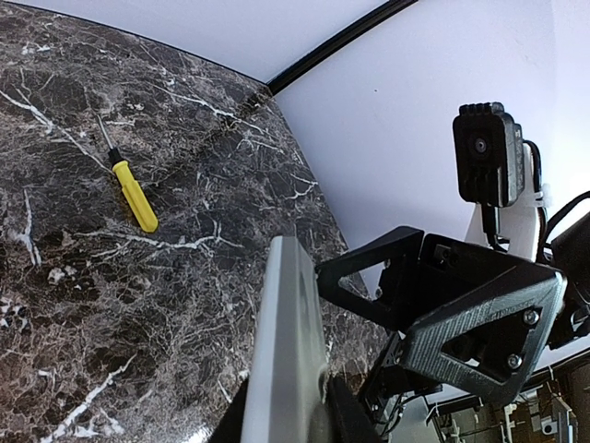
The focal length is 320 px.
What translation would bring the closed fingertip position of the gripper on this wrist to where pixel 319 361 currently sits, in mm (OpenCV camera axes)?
(8, -11, -1)

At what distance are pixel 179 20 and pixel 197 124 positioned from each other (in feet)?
0.73

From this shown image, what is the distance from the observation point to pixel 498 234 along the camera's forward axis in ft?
0.50

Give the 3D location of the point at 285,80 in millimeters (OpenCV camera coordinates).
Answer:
(-6, -393, 817)

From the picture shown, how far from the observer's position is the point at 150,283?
0.29 m

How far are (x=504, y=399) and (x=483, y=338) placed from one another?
4.3 centimetres

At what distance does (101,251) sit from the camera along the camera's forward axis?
0.856 feet

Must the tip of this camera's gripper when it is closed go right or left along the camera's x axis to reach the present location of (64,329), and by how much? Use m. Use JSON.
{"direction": "left", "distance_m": 0.182}

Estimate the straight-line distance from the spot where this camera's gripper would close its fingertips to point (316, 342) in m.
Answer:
0.02

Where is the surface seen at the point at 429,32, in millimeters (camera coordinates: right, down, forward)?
(353, -473, 636)

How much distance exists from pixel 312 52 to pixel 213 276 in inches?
26.53

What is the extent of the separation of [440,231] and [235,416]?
721 mm

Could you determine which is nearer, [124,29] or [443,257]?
[443,257]

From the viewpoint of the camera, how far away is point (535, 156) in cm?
13.1

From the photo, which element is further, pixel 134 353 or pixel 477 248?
pixel 134 353

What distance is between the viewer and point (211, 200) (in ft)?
1.38

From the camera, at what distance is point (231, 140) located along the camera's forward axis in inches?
20.70

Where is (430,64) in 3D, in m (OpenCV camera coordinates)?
(0.349, -0.385, 0.648)

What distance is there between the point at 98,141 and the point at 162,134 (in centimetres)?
10.5

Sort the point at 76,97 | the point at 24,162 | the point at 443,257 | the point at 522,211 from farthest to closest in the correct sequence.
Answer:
1. the point at 76,97
2. the point at 24,162
3. the point at 443,257
4. the point at 522,211

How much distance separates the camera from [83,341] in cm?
21.0

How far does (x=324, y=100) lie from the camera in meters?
0.80

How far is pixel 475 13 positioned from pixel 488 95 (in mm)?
225

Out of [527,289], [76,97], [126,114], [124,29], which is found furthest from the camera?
[124,29]

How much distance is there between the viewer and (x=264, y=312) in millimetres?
99

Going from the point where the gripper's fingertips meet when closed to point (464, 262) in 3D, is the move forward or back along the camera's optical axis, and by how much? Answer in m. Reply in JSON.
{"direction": "forward", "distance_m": 0.062}

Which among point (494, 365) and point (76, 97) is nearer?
point (494, 365)
